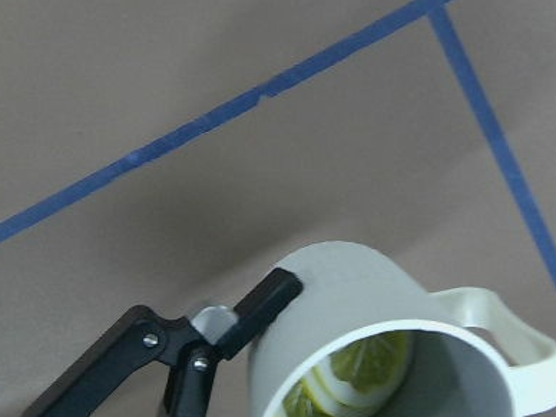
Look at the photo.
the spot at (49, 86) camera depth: 14.5 inches
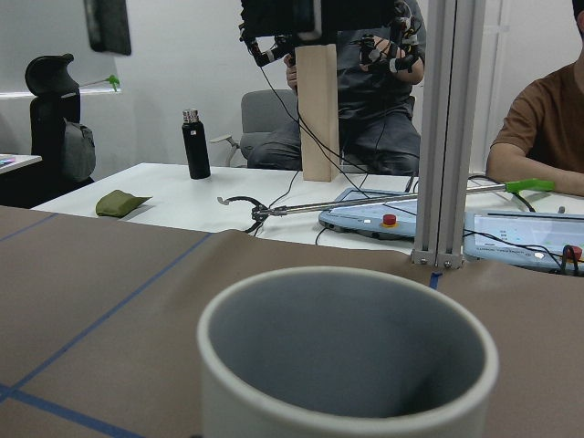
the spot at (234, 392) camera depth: 4.1 inches
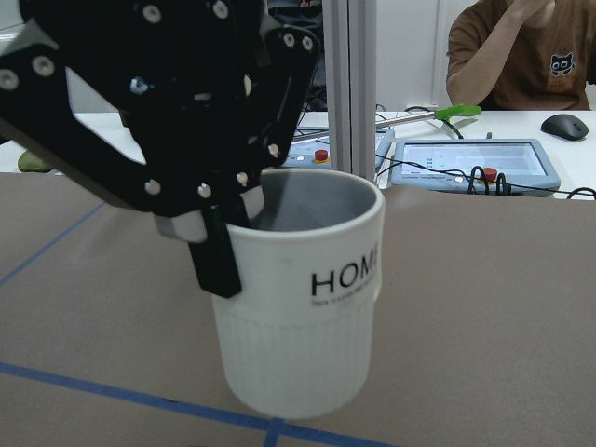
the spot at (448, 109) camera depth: 42.4 inches
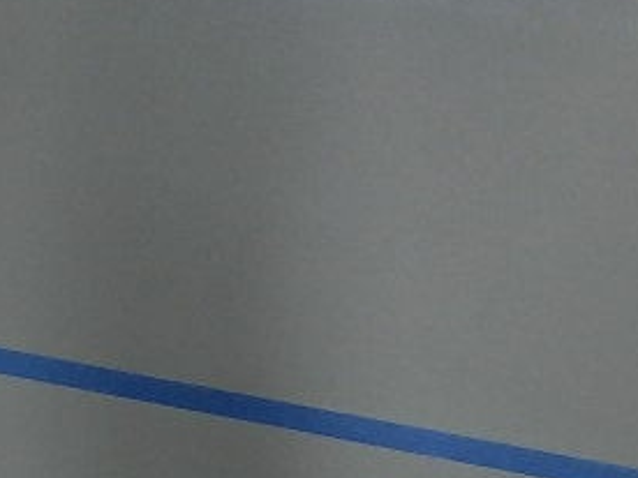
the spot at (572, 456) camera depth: 15.8 inches
